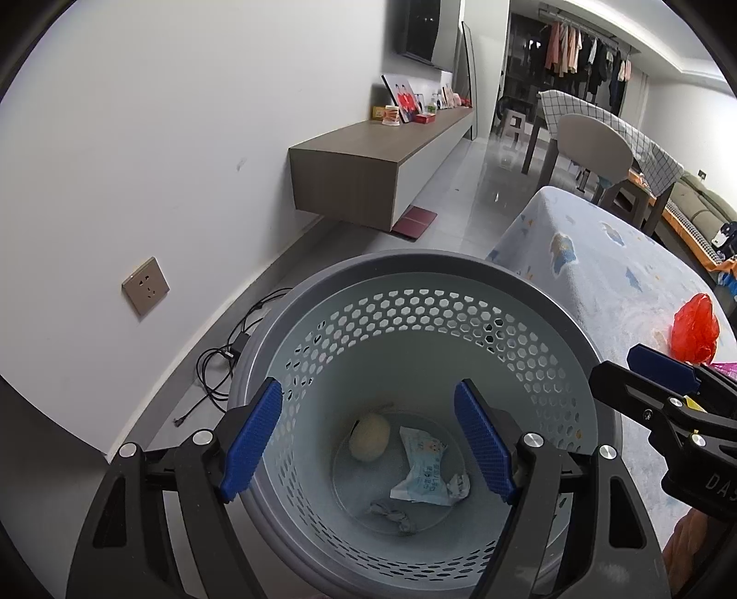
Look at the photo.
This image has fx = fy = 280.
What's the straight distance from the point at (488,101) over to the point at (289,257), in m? 3.347 m
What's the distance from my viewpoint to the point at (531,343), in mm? 231 mm
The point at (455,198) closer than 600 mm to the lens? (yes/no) no
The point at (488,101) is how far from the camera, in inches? 99.7 in
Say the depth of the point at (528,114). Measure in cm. 284.1 cm
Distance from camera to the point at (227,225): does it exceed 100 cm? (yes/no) no
